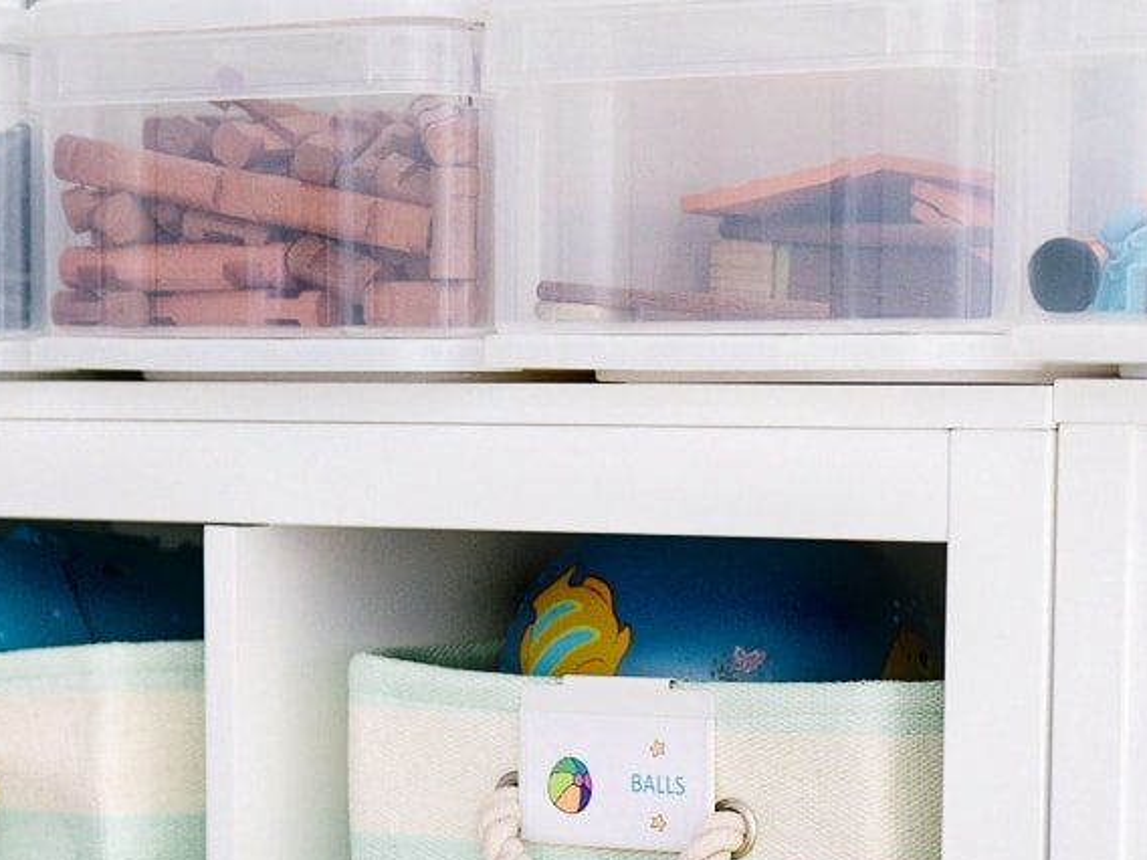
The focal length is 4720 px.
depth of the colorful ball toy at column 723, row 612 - 205.9 cm.
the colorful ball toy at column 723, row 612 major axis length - 18.4 cm.
